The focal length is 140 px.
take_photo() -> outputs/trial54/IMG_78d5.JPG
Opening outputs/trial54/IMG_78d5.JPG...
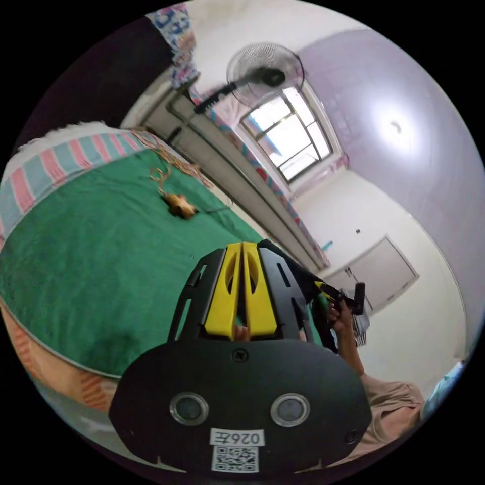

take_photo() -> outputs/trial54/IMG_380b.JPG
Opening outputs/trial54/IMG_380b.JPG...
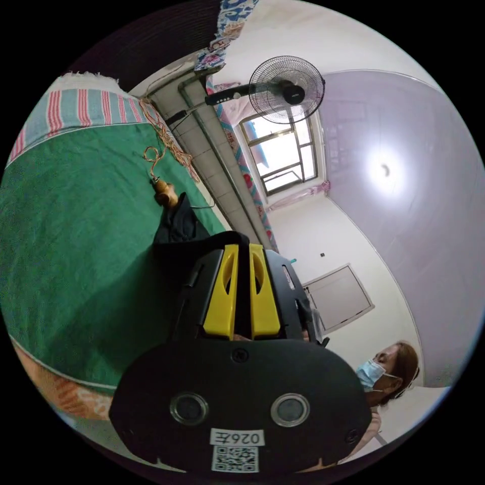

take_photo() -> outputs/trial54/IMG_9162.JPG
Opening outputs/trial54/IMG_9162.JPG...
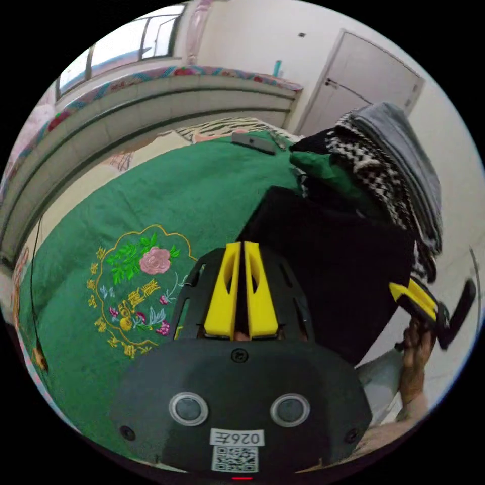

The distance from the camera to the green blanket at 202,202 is 13 inches.
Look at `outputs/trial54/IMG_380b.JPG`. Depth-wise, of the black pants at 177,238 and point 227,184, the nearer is the black pants at 177,238.
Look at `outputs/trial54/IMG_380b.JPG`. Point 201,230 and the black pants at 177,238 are 6 inches apart.
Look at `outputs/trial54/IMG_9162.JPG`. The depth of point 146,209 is 11 inches.
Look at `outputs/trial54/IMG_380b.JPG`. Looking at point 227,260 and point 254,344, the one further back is point 227,260.
